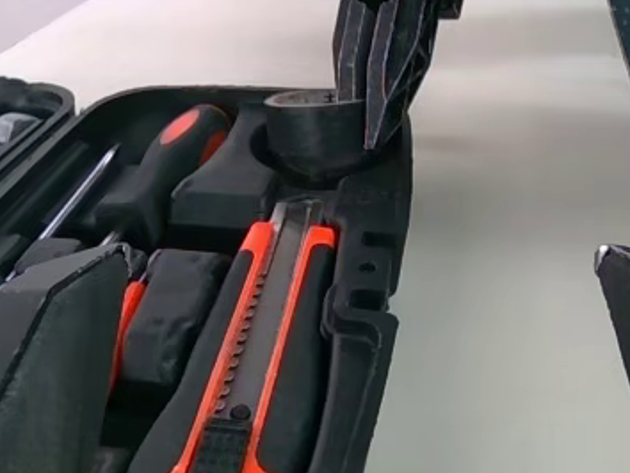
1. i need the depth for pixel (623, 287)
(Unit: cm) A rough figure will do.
around 10 cm
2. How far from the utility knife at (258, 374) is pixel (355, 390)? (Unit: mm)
around 28 mm
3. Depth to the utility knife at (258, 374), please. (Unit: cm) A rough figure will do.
around 18 cm
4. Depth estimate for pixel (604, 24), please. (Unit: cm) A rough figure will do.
around 43 cm
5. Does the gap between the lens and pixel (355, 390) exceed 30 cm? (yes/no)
no
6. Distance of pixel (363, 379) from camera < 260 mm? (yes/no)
yes
